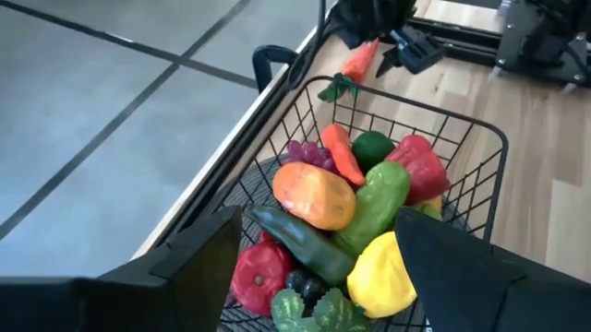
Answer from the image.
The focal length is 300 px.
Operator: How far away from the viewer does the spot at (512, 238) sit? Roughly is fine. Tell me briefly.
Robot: The camera is 14 inches from the spot at (512, 238).
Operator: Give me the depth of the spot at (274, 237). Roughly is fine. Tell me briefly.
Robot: About 12 inches from the camera.
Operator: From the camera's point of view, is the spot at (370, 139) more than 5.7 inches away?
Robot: Yes.
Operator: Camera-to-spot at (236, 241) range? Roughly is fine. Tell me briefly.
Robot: I'd say 4 inches.
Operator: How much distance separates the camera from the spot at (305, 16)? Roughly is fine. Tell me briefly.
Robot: Its depth is about 83 inches.
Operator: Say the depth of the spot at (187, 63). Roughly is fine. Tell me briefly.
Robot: Approximately 76 inches.
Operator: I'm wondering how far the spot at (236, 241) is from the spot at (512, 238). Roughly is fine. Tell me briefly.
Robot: The distance is about 15 inches.
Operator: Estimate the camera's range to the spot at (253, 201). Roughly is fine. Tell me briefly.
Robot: 16 inches, roughly.
